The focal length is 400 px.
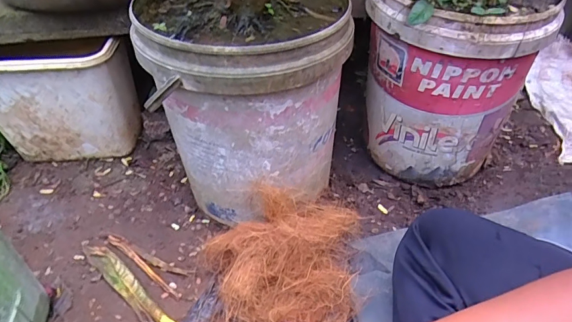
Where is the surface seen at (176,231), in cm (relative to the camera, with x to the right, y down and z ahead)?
(-19.1, 12.6, 73.7)

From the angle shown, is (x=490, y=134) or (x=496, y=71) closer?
(x=496, y=71)

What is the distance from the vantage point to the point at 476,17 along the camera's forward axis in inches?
20.18

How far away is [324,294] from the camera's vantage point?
21.36 inches

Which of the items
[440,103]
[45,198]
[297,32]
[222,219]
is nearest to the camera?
[297,32]

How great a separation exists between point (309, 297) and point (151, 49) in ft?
1.246

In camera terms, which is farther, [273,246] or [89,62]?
[89,62]

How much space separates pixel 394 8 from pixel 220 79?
0.285m

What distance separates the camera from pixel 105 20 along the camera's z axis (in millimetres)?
730

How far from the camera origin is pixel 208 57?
473mm

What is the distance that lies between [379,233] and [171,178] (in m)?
0.427

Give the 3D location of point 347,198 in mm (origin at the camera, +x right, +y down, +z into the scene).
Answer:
(121, 72, 761)

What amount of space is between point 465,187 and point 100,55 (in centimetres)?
71.5

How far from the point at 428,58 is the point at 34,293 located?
643mm

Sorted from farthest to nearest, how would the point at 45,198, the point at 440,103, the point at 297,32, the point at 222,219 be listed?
1. the point at 45,198
2. the point at 222,219
3. the point at 440,103
4. the point at 297,32

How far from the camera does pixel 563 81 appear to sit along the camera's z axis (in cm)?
99.3

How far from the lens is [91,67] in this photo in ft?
2.393

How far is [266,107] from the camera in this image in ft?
1.728

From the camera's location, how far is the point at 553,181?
774mm

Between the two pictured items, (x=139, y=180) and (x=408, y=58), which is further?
(x=139, y=180)

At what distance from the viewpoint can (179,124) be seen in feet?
1.974

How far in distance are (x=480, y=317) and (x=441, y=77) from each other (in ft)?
1.212

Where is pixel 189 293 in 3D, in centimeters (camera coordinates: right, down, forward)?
(-14.7, 20.7, 64.5)
